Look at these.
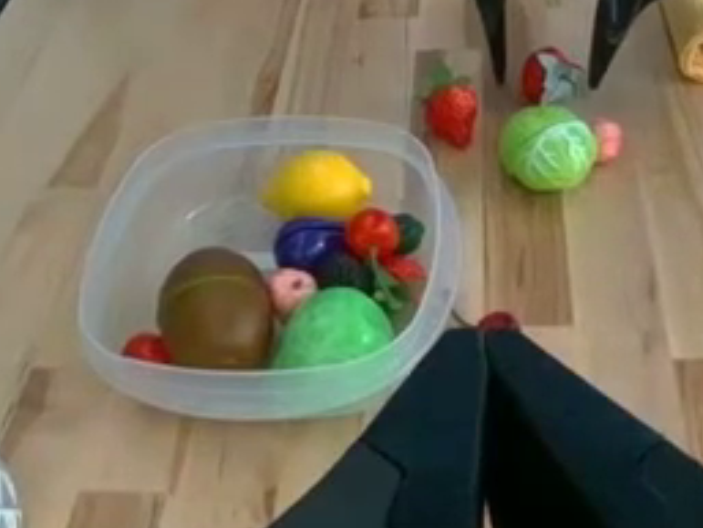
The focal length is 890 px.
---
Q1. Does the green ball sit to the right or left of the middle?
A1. right

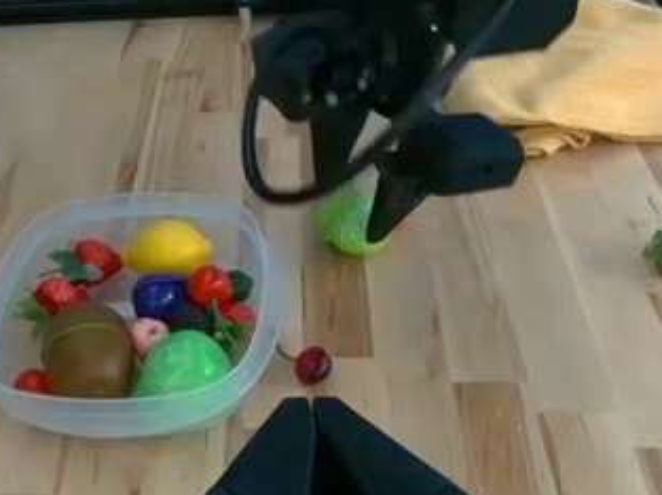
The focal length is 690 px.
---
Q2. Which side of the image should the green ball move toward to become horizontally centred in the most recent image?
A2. right

